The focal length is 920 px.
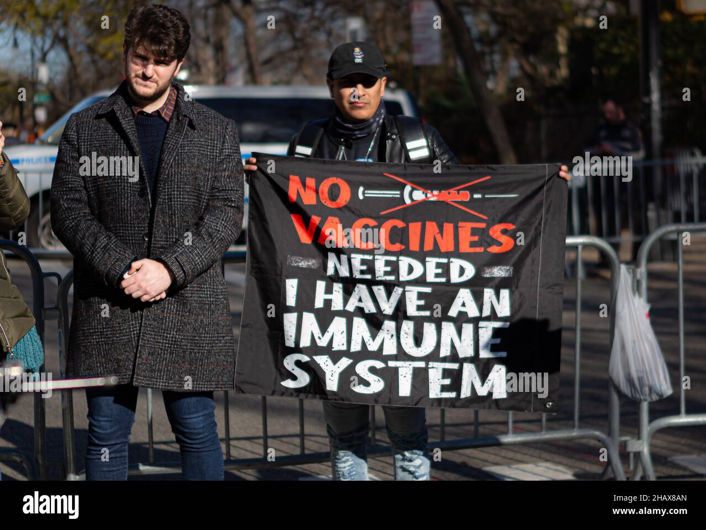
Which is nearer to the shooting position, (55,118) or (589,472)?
(589,472)

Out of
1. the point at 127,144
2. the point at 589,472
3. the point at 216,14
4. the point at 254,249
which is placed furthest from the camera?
the point at 216,14

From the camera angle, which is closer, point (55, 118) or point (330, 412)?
point (330, 412)

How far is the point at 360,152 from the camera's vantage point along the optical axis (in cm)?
414

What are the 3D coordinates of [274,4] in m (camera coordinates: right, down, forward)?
(-2.33, -7.71, 27.18)

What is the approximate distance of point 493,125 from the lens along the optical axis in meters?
17.3

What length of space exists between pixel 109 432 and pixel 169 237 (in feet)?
2.52

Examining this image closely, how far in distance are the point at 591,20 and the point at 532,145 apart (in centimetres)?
725

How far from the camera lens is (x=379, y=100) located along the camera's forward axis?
13.2 feet

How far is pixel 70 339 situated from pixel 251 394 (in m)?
0.85

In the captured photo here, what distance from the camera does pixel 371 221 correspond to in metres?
4.16

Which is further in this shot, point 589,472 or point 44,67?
point 44,67

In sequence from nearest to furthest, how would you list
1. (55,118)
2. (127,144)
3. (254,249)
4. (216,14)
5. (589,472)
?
(127,144)
(254,249)
(589,472)
(216,14)
(55,118)

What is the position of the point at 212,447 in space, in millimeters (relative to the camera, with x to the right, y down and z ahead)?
(-542, 703, 3552)

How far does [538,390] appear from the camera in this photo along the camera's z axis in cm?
422

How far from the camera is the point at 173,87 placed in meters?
3.64

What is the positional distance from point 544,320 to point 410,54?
2446 cm

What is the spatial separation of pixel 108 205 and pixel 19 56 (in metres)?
29.1

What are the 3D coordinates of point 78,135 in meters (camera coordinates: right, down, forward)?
(-1.06, -0.50, 3.55)

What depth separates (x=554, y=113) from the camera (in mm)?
22380

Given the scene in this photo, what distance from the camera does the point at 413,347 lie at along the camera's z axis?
4179 millimetres

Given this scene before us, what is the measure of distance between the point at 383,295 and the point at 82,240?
1.38 meters

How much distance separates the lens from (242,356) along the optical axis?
412 cm
